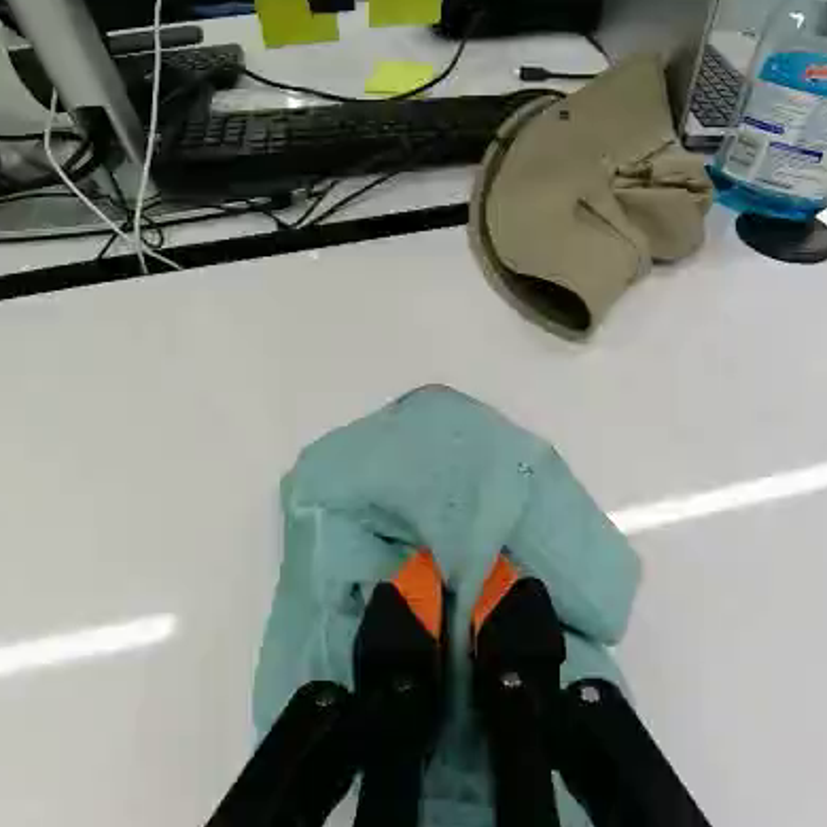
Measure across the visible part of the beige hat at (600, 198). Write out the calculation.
Physical size ≈ 22.2 cm
Endpoints: (476, 253), (697, 157)
Size in the image = √((697 − 476)² + (253 − 157)²) = 241 px
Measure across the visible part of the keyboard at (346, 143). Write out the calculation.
Physical size ≈ 31.4 cm
Endpoints: (157, 149), (489, 140)
Size in the image = √((489 − 157)² + (149 − 140)²) = 332 px
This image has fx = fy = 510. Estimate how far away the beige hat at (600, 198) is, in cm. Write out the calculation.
Depth = focal length × physical size / size in the image = 510 × 22.2 / 241 = 47.0 cm
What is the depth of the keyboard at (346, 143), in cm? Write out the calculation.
Depth = focal length × physical size / size in the image = 510 × 31.4 / 332 = 48.2 cm
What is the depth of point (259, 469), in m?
0.322
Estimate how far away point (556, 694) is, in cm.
12.7
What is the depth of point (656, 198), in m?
0.410
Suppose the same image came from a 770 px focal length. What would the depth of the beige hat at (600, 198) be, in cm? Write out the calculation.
Depth = focal length × physical size / size in the image = 770 × 22.2 / 241 = 70.9 cm
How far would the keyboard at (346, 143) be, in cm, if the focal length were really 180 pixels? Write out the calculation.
Depth = focal length × physical size / size in the image = 180 × 31.4 / 332 = 17.0 cm
